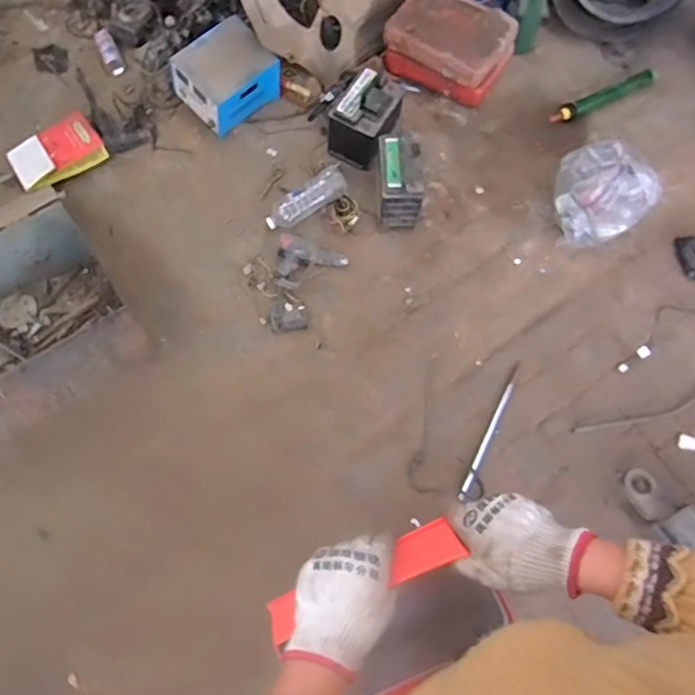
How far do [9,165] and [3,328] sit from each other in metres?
0.600

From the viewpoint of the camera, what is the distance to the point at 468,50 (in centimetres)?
185.8

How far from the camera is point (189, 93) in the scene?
5.836 ft

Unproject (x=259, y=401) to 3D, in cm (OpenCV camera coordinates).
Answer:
(-26.4, 16.4, 160.9)

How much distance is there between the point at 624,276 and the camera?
175.3 centimetres

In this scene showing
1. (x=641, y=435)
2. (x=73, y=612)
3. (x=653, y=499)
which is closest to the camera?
(x=73, y=612)

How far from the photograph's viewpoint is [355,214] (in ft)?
5.764

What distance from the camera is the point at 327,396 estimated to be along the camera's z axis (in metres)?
1.632

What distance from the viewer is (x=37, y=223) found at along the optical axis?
148.2 cm

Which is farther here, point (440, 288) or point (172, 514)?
point (440, 288)

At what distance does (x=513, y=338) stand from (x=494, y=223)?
1.335 ft

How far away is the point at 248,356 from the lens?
162.7 centimetres

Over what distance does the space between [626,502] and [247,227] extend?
4.486ft

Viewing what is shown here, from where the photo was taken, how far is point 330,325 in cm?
167.4

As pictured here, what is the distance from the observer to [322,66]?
6.167 feet

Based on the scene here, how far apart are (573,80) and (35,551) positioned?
7.248ft

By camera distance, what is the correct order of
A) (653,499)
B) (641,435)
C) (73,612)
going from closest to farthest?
(73,612) < (653,499) < (641,435)

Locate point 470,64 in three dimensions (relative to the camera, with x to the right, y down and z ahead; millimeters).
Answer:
(387, -906, 1861)

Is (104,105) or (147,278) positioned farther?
(104,105)

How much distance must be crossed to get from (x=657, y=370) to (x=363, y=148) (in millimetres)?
1128

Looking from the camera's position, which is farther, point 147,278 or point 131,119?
point 131,119

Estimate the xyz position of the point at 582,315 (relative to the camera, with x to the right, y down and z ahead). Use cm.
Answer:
(70.1, -9.2, 172.8)

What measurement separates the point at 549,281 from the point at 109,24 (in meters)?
1.729
